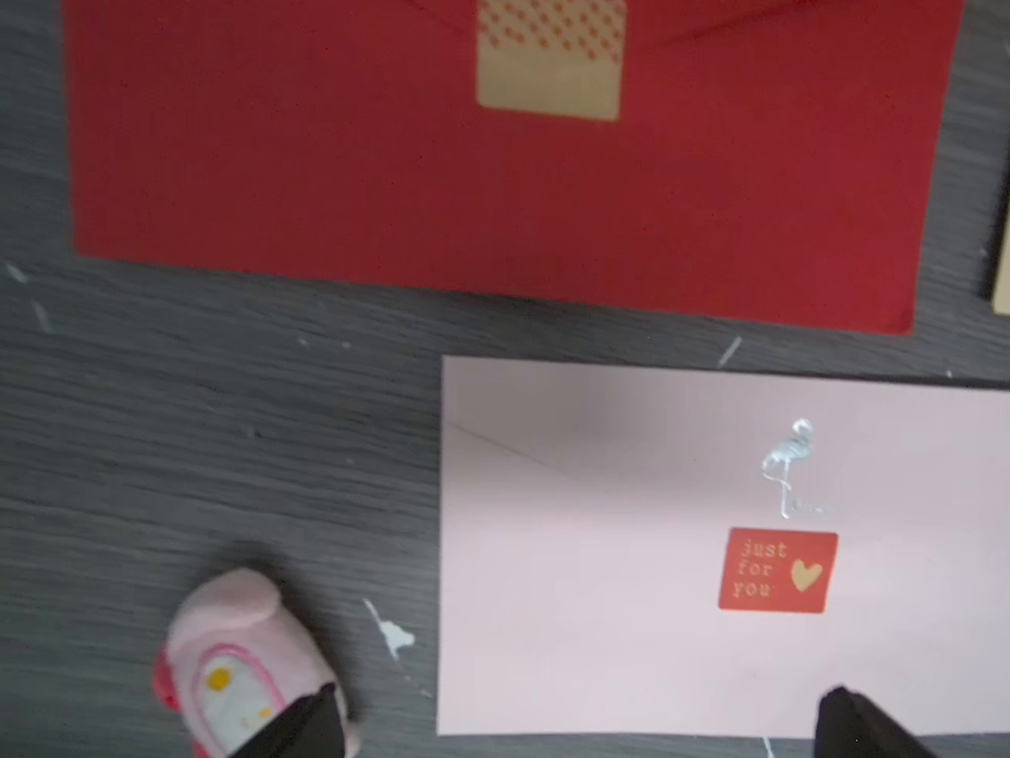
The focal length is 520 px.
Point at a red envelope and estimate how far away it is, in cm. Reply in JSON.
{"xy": [285, 135], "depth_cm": 12.9}
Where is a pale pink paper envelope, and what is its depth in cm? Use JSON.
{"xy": [604, 481], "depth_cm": 15.3}
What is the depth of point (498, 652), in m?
0.16
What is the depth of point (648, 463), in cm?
15.3
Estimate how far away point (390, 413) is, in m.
0.14
